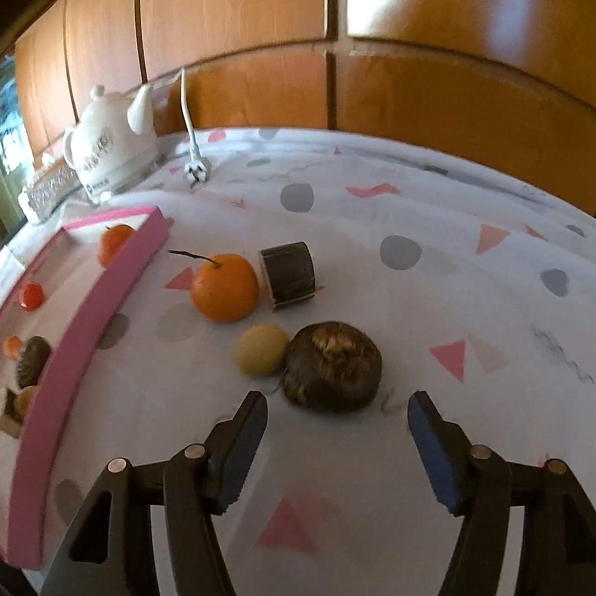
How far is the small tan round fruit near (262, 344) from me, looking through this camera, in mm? 131 millimetres
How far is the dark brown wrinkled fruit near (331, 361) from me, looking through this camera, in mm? 122 millimetres
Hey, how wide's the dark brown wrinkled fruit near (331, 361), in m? 0.04 metres
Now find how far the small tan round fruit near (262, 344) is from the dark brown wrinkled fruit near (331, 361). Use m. 0.03 metres
